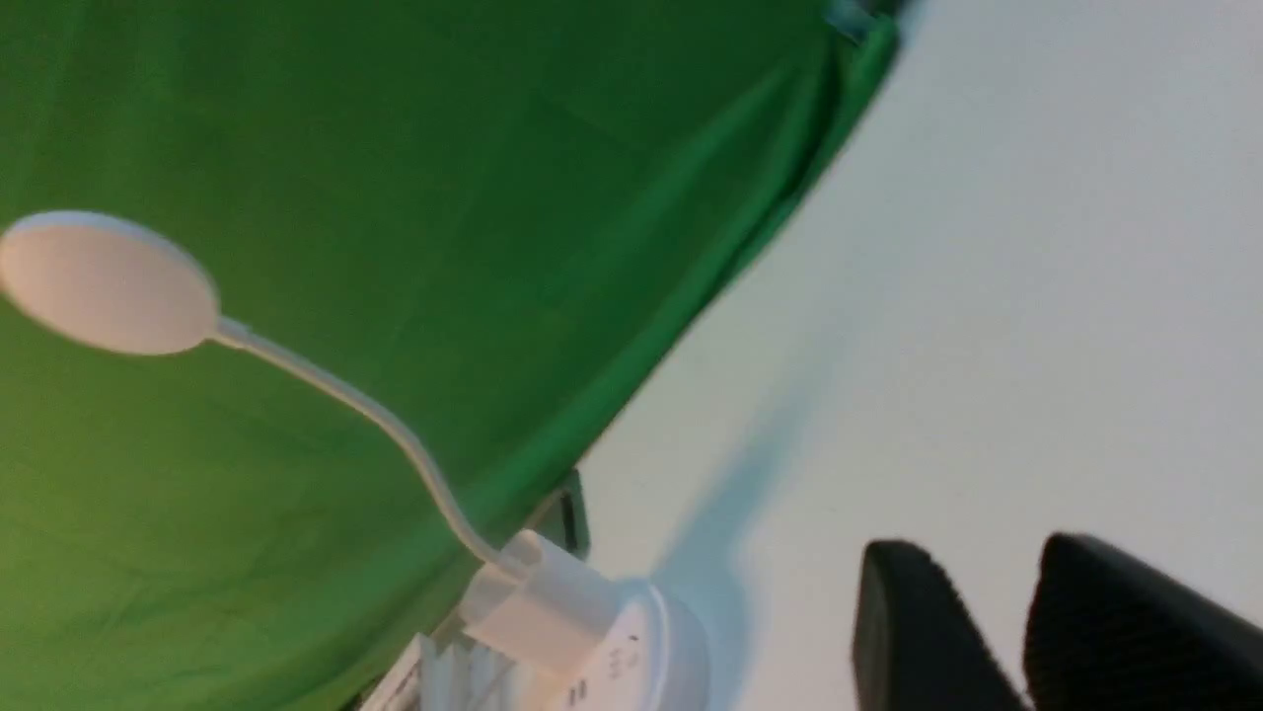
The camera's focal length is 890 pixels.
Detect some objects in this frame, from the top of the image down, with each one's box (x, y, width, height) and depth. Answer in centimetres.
green cloth curtain: [0, 0, 895, 711]; 63.9 cm
white desk lamp: [0, 211, 708, 500]; 38.2 cm
white plastic object: [0, 211, 219, 144]; 38.3 cm
white plastic object: [459, 530, 161, 148]; 46.3 cm
white plastic object: [544, 582, 165, 129]; 42.8 cm

